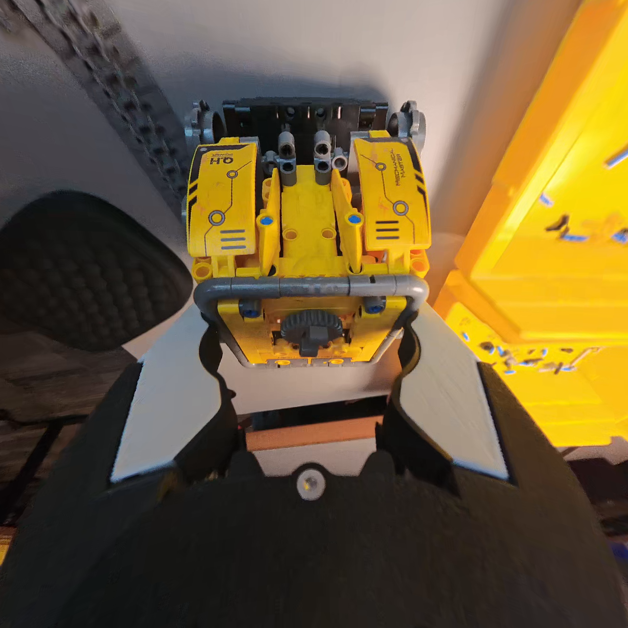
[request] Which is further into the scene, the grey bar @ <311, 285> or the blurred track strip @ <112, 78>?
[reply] the blurred track strip
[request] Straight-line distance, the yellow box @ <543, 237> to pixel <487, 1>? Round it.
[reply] 7in
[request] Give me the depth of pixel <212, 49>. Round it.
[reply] 6in
